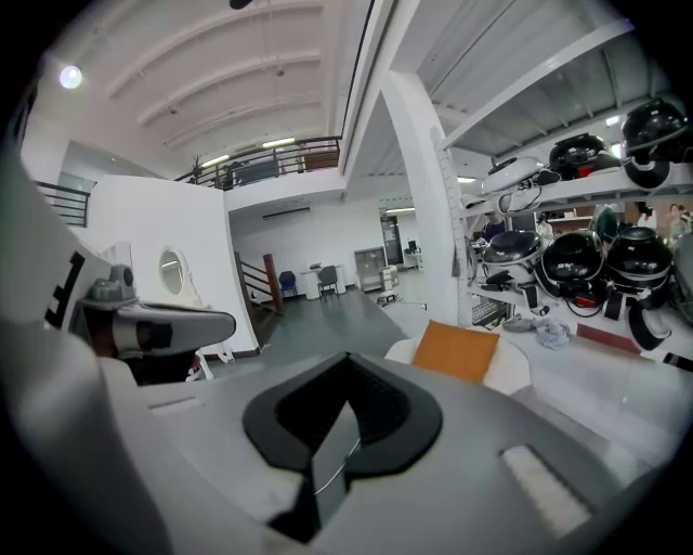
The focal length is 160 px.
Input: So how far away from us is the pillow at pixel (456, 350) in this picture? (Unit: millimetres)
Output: 658 mm
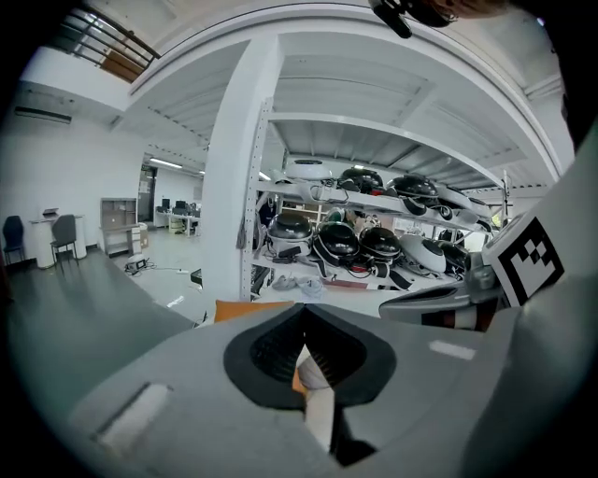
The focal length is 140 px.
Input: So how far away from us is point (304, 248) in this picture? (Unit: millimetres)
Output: 808 mm
